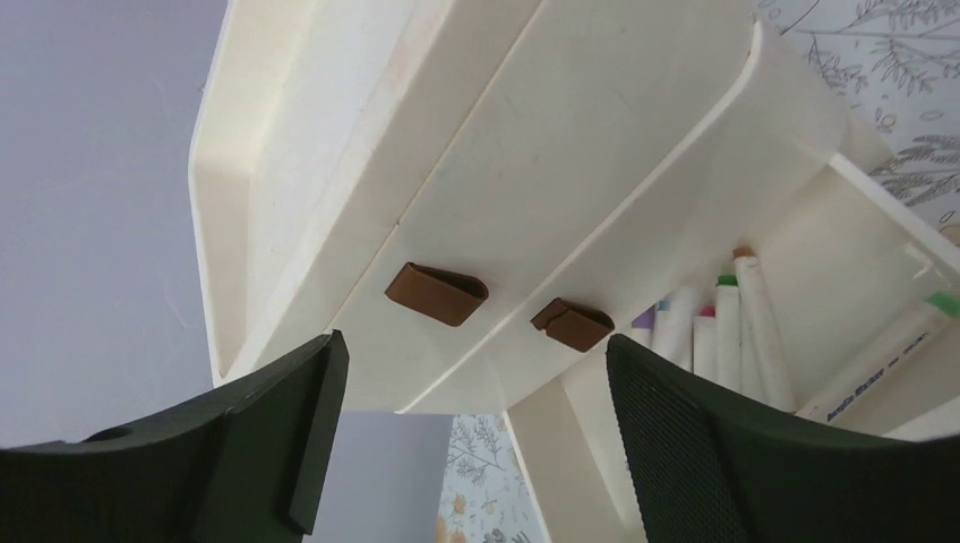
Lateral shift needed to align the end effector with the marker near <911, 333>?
7.8 in right, roughly.
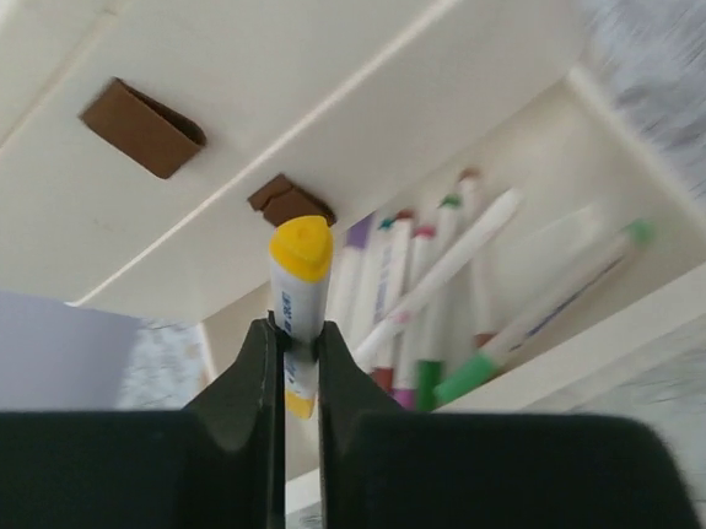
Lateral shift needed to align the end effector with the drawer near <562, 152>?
5.3 in right, roughly.
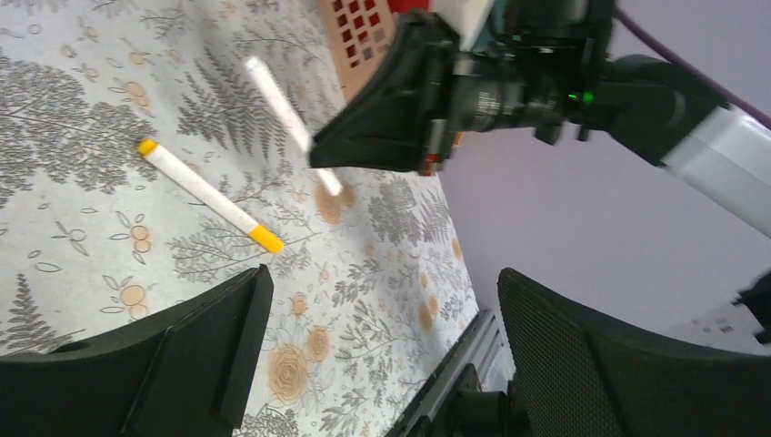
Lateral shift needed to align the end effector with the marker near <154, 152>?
5.6 in left, roughly.
